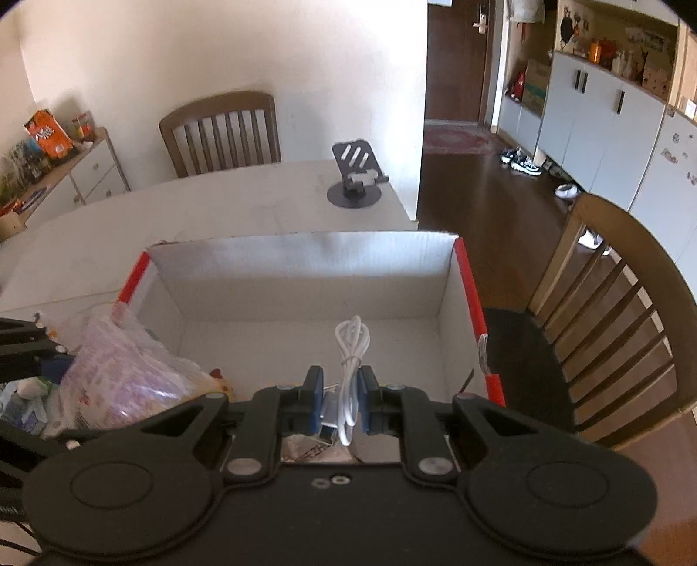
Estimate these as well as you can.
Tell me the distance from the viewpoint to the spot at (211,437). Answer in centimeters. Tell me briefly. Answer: It's roughly 7.0 centimetres from the lens.
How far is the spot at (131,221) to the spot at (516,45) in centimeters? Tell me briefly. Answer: approx 292.8 centimetres
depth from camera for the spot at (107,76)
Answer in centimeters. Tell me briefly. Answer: Around 77.6 centimetres.
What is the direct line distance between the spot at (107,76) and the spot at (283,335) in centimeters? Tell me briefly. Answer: Somewhere around 129.7 centimetres.
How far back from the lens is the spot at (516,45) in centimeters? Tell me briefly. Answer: Approximately 174.9 centimetres.
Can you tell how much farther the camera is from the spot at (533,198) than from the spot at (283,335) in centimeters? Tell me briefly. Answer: Something like 145.4 centimetres.
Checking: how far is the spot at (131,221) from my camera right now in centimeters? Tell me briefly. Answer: Somewhere near 49.4 centimetres.
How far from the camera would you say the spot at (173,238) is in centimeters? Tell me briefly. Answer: Maybe 44.6 centimetres.
